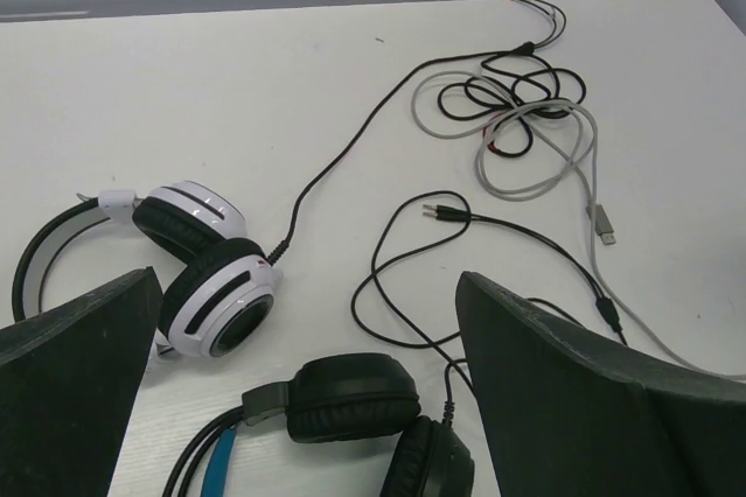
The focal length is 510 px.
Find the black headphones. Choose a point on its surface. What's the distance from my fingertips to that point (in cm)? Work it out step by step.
Where the fingertips would meet: at (309, 279), depth: about 14.9 cm
Black headphones: at (348, 400), depth: about 33.8 cm
Forward = object depth - fingertip depth = 33.8 - 14.9 = 18.9 cm
Right of the fingertips: about 2.0 cm
Down from the fingertips: about 10.2 cm
Straight-line distance = sqrt(forward^2 + right^2 + down^2) = sqrt(18.9^2 + 2.0^2 + 10.2^2) = 21.6 cm
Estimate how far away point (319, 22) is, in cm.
66.1
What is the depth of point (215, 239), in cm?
39.7
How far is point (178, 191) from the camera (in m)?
0.41
